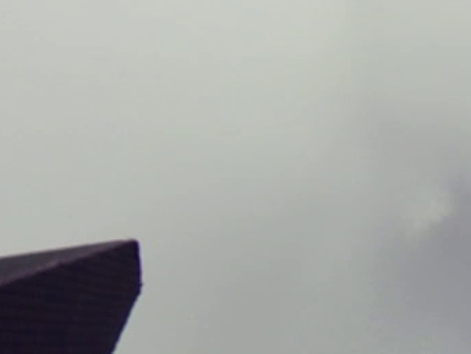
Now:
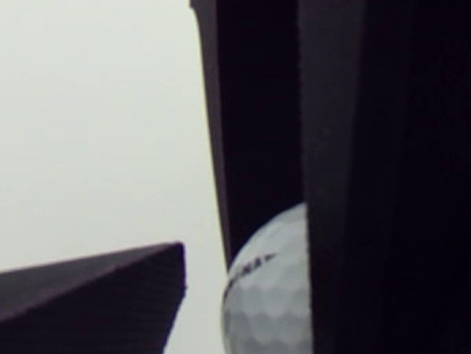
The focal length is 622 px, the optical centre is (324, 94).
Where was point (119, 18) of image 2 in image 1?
out of view
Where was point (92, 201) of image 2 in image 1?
[248, 82]
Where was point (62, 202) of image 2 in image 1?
[220, 84]
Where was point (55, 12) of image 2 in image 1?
out of view
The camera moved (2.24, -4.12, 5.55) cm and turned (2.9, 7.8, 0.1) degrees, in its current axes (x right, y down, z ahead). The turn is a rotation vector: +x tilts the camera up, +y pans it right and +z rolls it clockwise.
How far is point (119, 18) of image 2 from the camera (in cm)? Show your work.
Same point in image 1: out of view, so can't triangulate
Depth by eye ≈ 41.5 cm
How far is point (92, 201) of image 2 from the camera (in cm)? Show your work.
Same point in image 1: (248, 82)
Lens distortion: too large to triangulate
Depth by eye ≈ 28.2 cm
